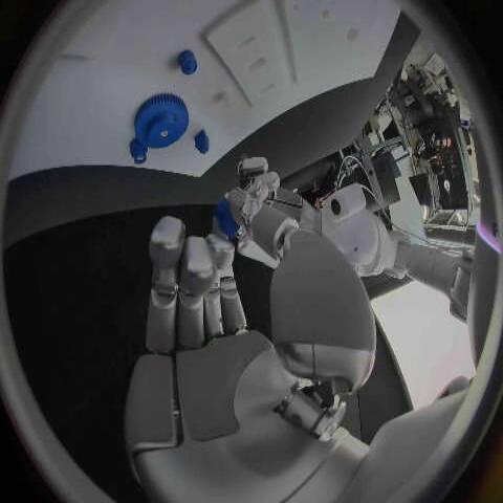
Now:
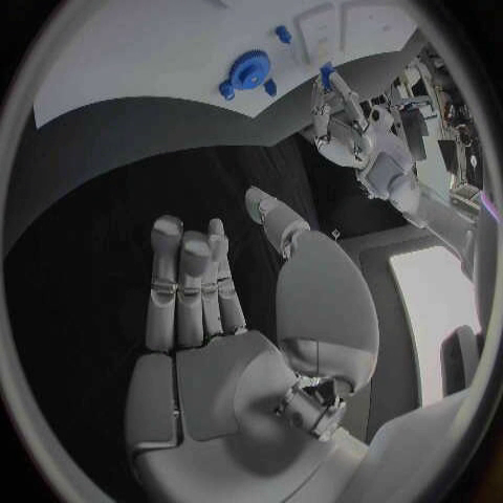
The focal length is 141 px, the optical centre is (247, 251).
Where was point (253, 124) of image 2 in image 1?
[204, 183]
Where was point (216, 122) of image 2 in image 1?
[152, 183]
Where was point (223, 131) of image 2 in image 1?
[168, 192]
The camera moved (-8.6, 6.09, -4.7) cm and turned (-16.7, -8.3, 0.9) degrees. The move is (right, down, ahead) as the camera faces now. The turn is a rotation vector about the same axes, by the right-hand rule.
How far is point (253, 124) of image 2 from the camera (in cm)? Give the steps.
Match in image 1: (204, 183)
Lens distortion: too large to triangulate
Depth by eye ≈ 35.5 cm
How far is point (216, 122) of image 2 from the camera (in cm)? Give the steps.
Match in image 1: (152, 183)
Lens distortion: too large to triangulate
Depth by eye ≈ 25.7 cm
